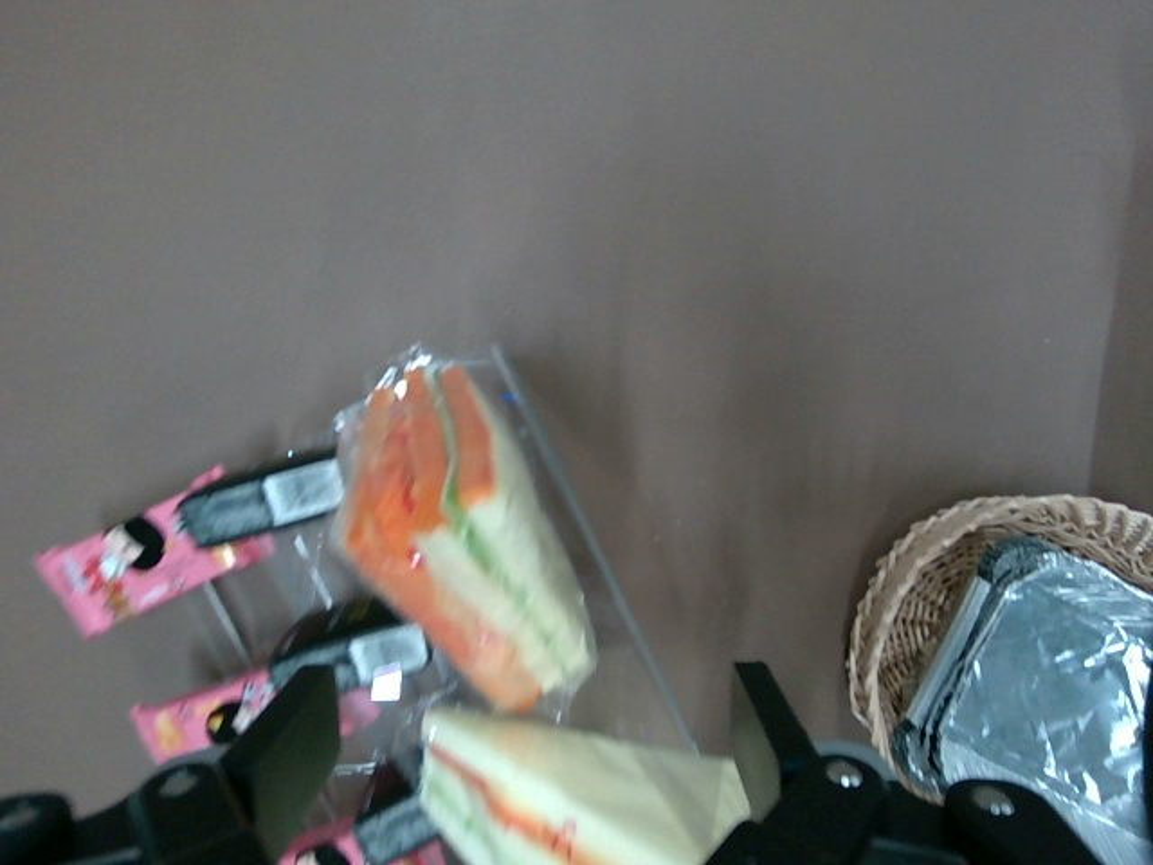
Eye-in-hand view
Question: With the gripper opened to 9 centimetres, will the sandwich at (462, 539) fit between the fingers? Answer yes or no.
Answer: yes

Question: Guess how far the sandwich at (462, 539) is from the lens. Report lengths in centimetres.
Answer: It's 19.9 centimetres away.

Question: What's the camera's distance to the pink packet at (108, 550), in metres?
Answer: Looks like 0.371 metres.

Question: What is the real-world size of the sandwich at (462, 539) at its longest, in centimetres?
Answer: Somewhere around 15.0 centimetres.

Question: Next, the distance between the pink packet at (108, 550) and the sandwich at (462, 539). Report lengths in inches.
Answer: I'd say 11.1 inches.

